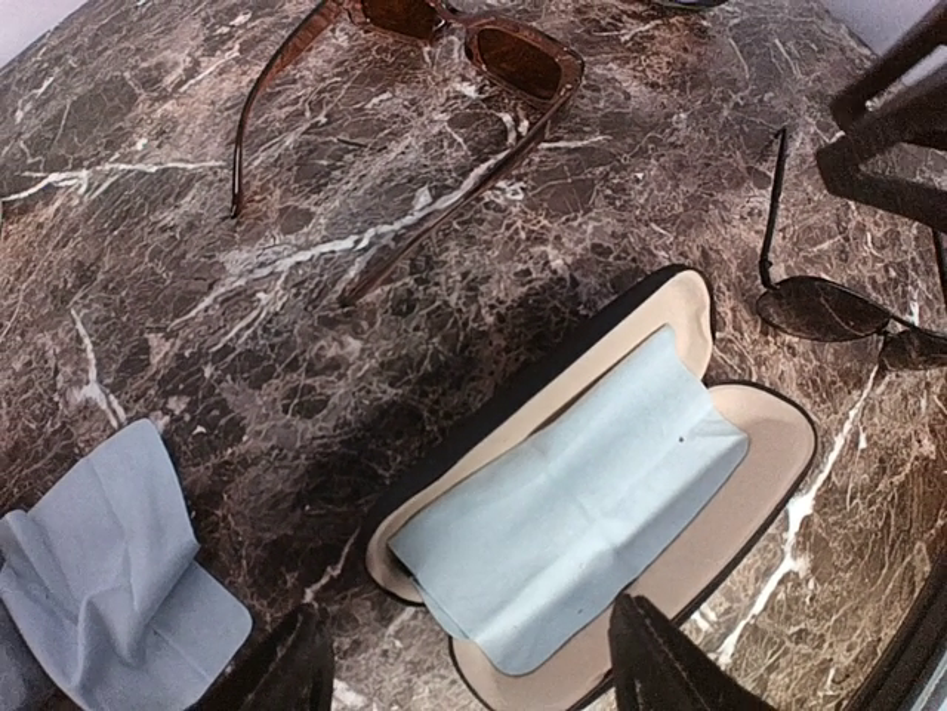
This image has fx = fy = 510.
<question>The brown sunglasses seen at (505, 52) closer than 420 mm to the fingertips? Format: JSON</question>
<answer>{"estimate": true}</answer>
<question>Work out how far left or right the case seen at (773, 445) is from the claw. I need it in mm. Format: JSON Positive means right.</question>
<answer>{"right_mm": 118}</answer>
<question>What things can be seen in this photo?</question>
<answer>Sunglasses, an open glasses case, a light blue cloth, a grey-blue cloth and dark gripper fingers can be seen on and over a marbled surface.</answer>
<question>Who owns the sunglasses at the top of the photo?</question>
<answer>Can't tell from the photo</answer>
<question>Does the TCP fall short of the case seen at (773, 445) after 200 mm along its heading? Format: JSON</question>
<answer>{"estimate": false}</answer>
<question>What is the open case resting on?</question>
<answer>A brown marbled surface</answer>
